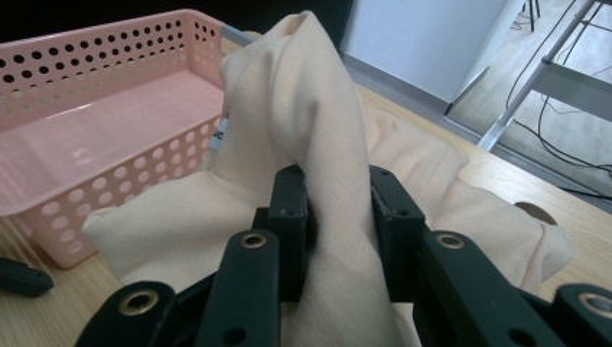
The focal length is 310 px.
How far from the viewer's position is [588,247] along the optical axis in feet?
1.100

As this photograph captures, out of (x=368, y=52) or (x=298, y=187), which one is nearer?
(x=298, y=187)

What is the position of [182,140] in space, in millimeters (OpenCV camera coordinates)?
(-99, -26, 254)

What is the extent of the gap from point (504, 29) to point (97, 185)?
6.960 feet

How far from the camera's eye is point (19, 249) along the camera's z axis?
24.0 cm

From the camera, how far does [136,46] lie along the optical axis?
386 millimetres

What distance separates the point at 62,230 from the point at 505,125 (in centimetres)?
182.4

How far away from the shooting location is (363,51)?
176.5cm

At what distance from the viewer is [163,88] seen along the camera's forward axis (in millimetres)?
416

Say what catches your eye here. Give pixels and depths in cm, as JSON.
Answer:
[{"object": "pink perforated basket", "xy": [93, 130], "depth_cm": 34.1}, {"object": "cream cloth", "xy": [303, 130], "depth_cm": 9.6}]

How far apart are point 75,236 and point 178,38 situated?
0.302 m

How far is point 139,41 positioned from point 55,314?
1.015 feet

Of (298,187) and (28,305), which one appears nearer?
(298,187)

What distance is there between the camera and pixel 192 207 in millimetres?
116

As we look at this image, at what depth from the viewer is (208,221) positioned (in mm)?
114

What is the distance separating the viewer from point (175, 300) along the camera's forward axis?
0.193 feet

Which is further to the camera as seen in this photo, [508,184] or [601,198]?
[601,198]

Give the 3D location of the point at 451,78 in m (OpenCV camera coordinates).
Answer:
(0.753, -0.487, 1.614)
